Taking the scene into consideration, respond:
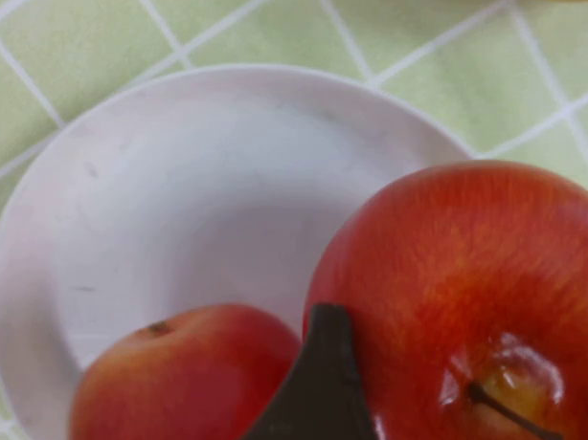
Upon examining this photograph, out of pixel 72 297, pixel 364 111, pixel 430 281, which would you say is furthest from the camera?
pixel 72 297

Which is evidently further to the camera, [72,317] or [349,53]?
[72,317]

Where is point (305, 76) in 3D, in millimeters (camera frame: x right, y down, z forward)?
(3, -42, 171)

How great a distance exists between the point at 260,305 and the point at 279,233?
0.027 m

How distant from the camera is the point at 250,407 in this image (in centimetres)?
13.5

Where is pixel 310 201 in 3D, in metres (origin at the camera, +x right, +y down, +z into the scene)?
(0.006, -0.006, 0.193)

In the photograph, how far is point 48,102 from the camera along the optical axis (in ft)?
0.636

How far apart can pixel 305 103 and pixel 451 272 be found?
0.097 metres

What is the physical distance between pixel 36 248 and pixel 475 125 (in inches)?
5.88

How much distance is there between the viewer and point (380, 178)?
190 mm

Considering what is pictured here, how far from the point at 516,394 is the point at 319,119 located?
11.0 centimetres

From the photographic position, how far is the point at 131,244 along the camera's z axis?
20.1 centimetres

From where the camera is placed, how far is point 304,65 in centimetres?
18.6

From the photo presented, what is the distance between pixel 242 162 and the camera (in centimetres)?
19.1

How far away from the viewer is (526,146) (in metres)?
0.188

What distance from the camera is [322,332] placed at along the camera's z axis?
9.8cm

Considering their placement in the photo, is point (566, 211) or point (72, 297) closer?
point (566, 211)

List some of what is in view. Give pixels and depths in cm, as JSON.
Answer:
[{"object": "white plate", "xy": [183, 173], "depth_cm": 19.3}, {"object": "red apple", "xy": [470, 297], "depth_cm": 9.9}]
